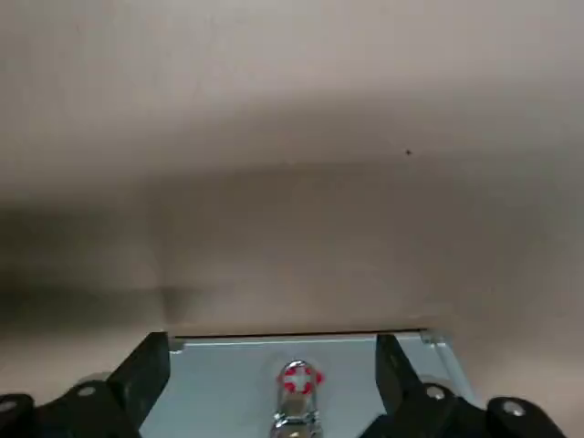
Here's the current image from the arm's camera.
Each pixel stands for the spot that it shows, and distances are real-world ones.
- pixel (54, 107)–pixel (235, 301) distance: 19.7 cm.
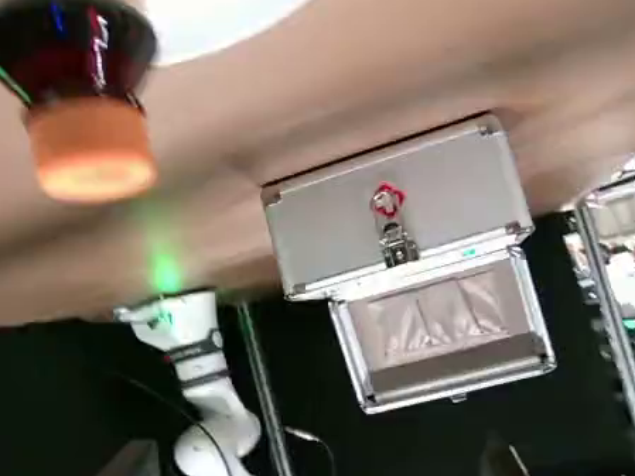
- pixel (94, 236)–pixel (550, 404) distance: 152.0 cm.
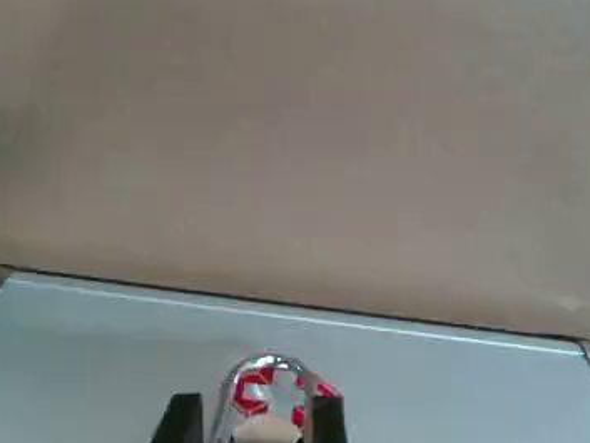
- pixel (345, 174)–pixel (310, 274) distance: 4.1 cm.
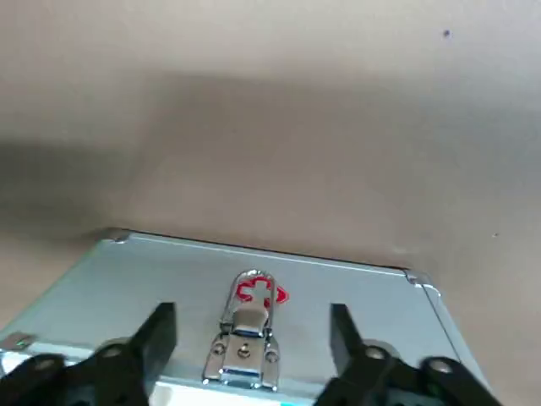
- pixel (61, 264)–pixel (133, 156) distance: 12.9 cm.
